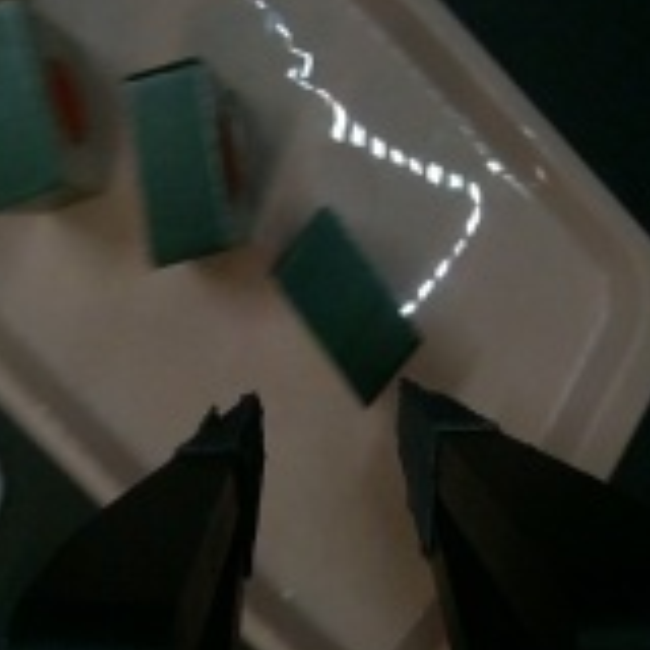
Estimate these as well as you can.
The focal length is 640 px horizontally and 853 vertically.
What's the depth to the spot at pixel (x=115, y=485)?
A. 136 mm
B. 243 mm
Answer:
B. 243 mm
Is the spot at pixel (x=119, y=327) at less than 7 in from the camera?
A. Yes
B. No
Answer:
B. No
